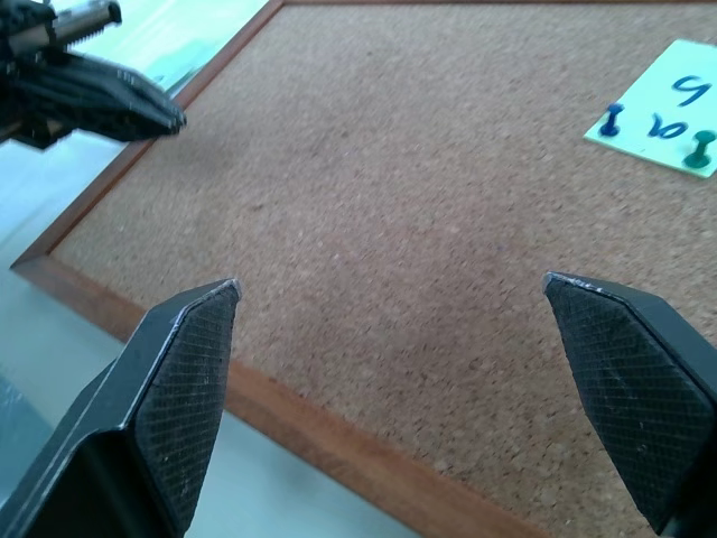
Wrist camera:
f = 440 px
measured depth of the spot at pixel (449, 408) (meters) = 0.143
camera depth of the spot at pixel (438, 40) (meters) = 0.264
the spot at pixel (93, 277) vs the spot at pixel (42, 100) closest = spot at pixel (42, 100)
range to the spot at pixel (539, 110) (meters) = 0.206
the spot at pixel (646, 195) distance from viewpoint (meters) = 0.165
